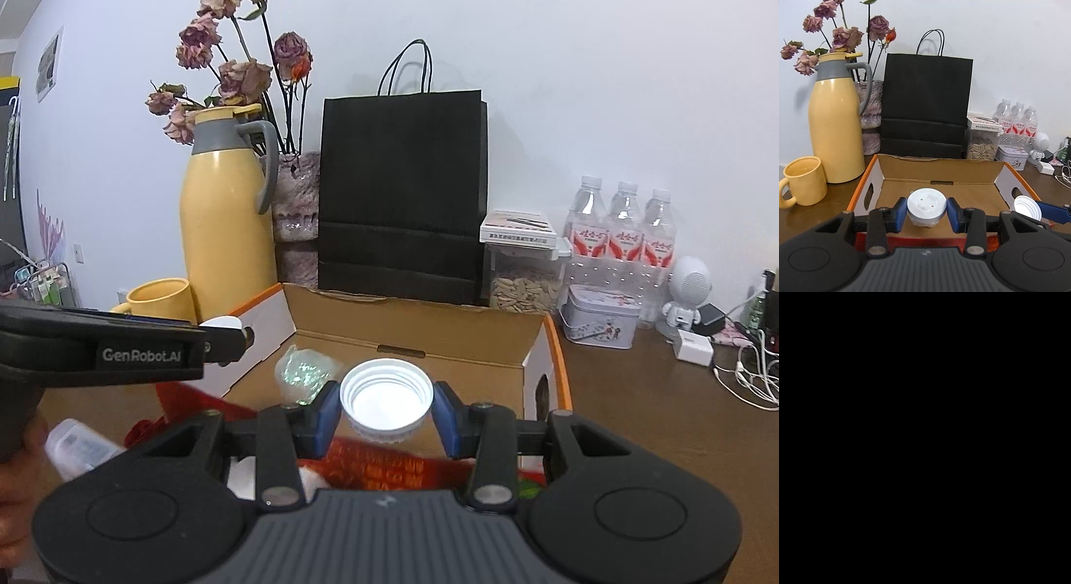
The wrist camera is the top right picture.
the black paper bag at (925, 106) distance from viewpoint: 0.478 m
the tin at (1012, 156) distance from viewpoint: 0.498 m
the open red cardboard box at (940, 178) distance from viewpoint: 0.410 m
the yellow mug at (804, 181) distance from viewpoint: 0.265 m
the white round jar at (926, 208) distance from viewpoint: 0.144 m
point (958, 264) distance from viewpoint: 0.048 m
